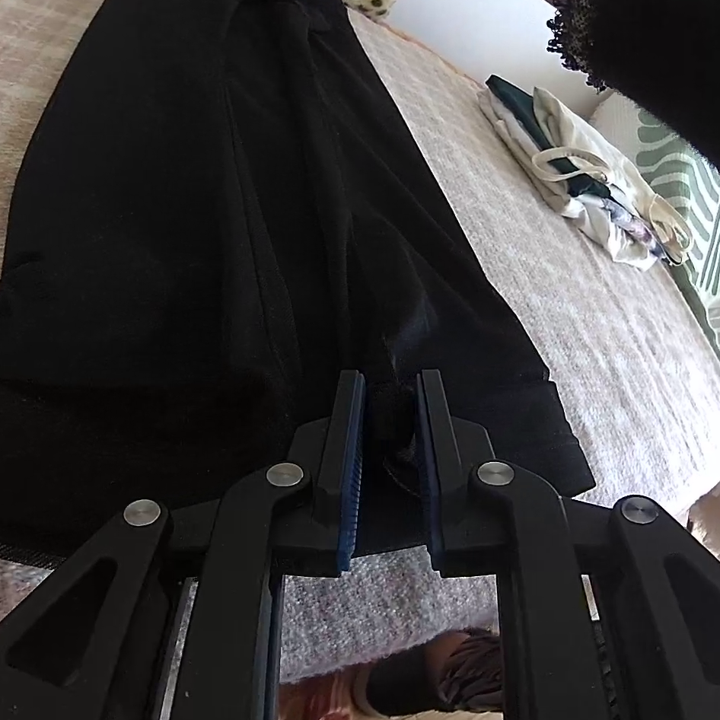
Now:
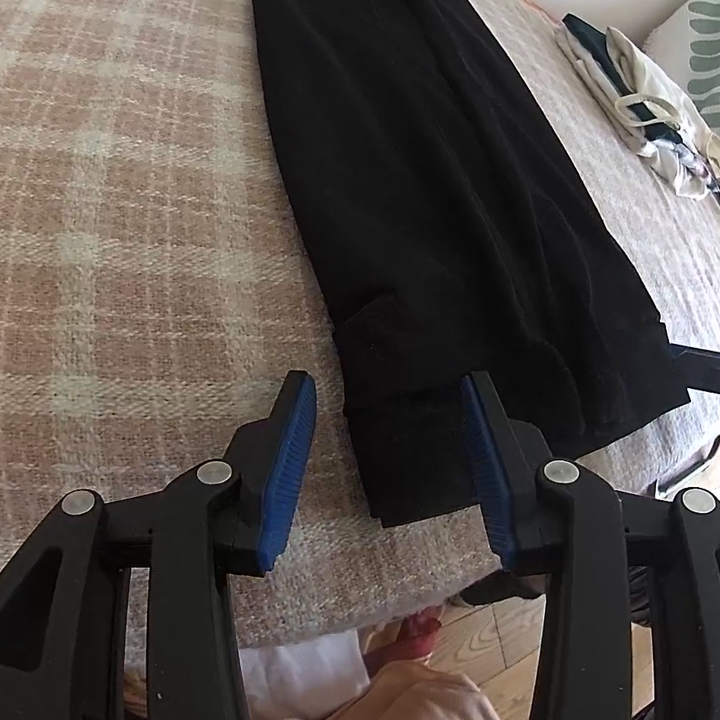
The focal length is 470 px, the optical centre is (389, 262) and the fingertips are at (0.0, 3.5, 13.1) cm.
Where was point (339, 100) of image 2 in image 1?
[129, 106]
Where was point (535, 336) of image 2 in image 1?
[259, 355]
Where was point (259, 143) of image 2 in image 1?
[25, 136]
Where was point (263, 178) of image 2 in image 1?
[13, 165]
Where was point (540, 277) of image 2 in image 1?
[339, 301]
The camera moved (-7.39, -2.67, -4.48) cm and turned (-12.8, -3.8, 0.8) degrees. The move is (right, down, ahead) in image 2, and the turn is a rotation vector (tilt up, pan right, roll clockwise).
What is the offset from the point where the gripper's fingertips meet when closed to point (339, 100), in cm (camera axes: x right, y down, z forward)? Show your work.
Match in image 1: (129, 106)
Lens distortion: too large to triangulate
Estimated depth ≈ 19.3 cm
Right of the camera ≈ -2.2 cm
Down from the camera ≈ -7.0 cm
From the fingertips = (right, down, depth) − fingertips = (-2.2, -7.0, 19.3) − (0.0, 3.5, 13.1) = (-2.2, -10.5, 6.2) cm
Between the fingers? no
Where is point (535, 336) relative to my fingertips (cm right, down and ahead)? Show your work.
Match in image 1: (259, 355)
Lens distortion: small
Corrected for the turn = (259, 355) rotated by (12.8, 3.8, -0.8) degrees = (295, 250)
Shift in x = 295 − 535 = -240 px
Pixels from centre = 295 − 389 = -94 px
Depth = (focal length × move right − pixels from centre × move ahead) / shift = (470 × (-7.39) − (-94) × (-4.48)) / (-240) = (-3473.3 − 421.12) / (-240) = -3894.42 / (-240) = 16.2 cm
Right of the camera ≈ 5.3 cm
Down from the camera ≈ 2.6 cm
From the fingertips = (right, down, depth) − fingertips = (5.3, 2.6, 16.2) − (0.0, 3.5, 13.1) = (5.3, -0.9, 3.1) cm
Between the fingers? no
